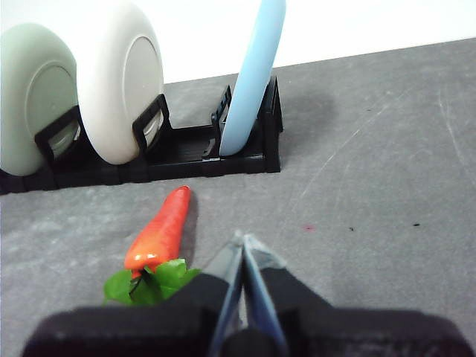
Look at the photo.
Query: Which direction, right or left, do you sweep the carrot to get it farther from the gripper, as the camera sees it?
(1) left (2) right
Result: 1
Query: Say the carrot is blown leftward. Does it drift toward the middle or the edge of the image?
(1) the middle (2) the edge
Result: 2
